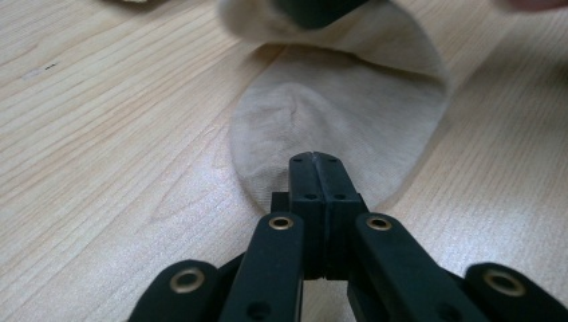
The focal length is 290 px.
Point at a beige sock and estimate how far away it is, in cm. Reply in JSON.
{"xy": [351, 106], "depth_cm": 12.5}
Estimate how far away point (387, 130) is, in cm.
11.7
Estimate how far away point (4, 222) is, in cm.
11.0
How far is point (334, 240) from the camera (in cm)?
7.6
